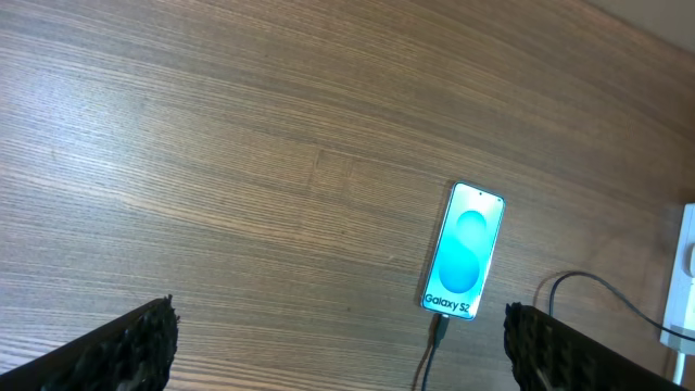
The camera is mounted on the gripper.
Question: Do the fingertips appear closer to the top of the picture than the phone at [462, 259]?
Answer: no

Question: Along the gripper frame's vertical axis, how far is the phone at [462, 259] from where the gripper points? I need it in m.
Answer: 0.164 m down

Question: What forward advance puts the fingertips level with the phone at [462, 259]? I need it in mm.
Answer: 253 mm

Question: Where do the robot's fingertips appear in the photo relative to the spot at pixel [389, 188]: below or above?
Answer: below

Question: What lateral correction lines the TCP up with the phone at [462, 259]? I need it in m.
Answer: 0.128 m right

